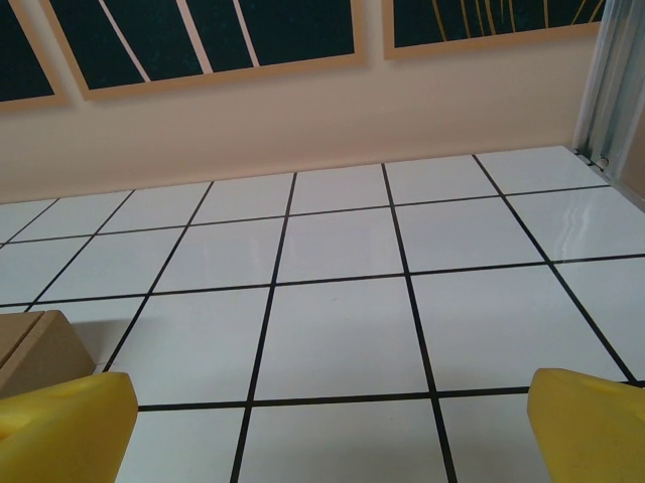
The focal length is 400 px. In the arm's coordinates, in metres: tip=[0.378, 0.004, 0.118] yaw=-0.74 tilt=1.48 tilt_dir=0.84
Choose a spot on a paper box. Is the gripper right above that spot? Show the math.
Paper box: at (35, 349)
Going straight down, the gripper lands: below the image
Error right in the image ≈ -0.162 m
Error up in the image ≈ 0.085 m
Image right, in the arm's axes = (cos(yaw), sin(yaw)) = (cos(-0.74), sin(-0.74)) = (0.738, -0.674)
Image up, in the arm's axes = (-sin(yaw), cos(yaw)) = (0.674, 0.738)
Move = error right × image right + error up × image up = -0.162 × (0.738, -0.674) + 0.085 × (0.674, 0.738) = (-0.062, 0.172) m
Goal = tip + move = (0.378, 0.004) + (-0.062, 0.172) = (0.316, 0.176) m
Length of the move = √((-0.062)² + 0.172²) = 0.183 m
Lined up (within 0.02 m)? 0.183 ≥ 0.02, so no
